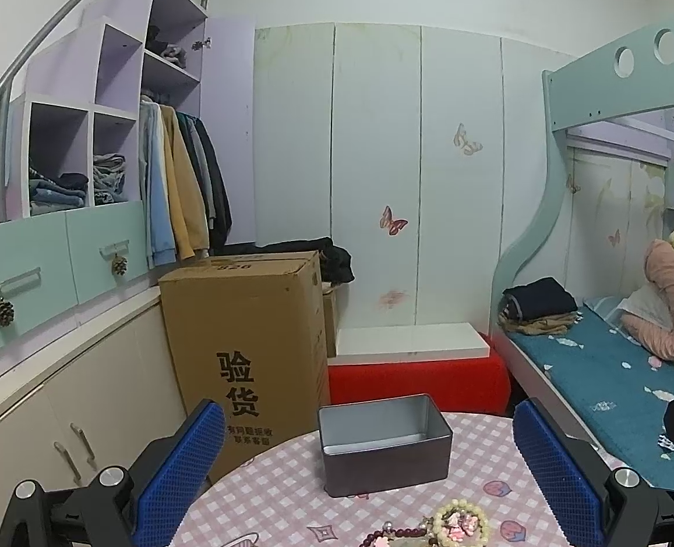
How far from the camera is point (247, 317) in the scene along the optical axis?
0.97 m

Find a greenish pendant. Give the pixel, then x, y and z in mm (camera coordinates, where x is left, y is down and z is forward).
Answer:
(409, 546), at (-63, 260, 266)

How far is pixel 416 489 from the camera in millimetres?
353

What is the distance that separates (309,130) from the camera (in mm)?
1559

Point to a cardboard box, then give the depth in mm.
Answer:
[249,343], 987 mm

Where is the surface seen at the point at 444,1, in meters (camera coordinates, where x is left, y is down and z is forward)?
(-0.490, -1.388, 1.369)

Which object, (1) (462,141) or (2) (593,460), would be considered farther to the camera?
(1) (462,141)

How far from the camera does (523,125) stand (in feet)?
4.83

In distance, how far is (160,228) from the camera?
1075mm

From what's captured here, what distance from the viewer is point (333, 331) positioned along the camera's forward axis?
55.40 inches

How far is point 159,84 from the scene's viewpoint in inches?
51.27

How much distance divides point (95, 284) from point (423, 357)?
48.06 inches

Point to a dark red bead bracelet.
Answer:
(380,546)

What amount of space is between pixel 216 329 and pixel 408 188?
1054 mm

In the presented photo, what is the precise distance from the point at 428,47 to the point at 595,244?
1.33 meters

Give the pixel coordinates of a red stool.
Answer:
(417,383)

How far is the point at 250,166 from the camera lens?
1.55 metres

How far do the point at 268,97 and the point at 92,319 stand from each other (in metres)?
1.23

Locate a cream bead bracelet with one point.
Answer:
[461, 529]

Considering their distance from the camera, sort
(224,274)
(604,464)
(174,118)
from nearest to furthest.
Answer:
(604,464) < (224,274) < (174,118)

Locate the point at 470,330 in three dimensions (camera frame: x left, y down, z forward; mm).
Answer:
(-625, 266, 1597)

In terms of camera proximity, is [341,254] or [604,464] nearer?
[604,464]

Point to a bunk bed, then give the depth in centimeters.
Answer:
(662, 377), 87.5 centimeters
